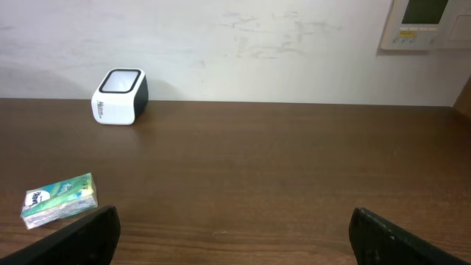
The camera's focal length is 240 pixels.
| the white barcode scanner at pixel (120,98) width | 11.9 centimetres |
